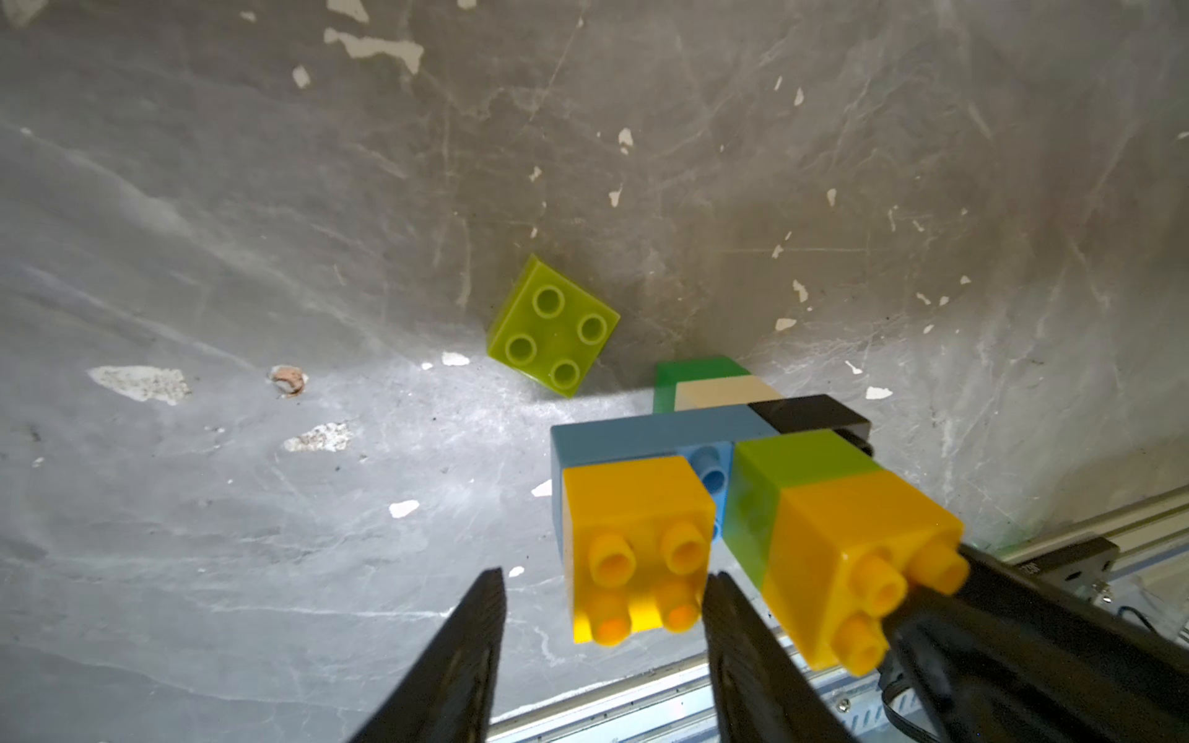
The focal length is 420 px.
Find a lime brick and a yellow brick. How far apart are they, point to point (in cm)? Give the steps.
Lime brick: at (551, 329), depth ≈ 13.0 cm
Yellow brick: at (638, 517), depth ≈ 8.7 cm
Offset in the image plane ≈ 4.7 cm
Depth offset = 13.0 − 8.7 = 4.3 cm
Straight-line distance = √(offset in the image plane² + depth offset²) = √(4.7² + 4.3²) = 6.4 cm
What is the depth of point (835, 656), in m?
0.089
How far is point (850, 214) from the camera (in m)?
0.166
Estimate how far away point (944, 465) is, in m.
0.236
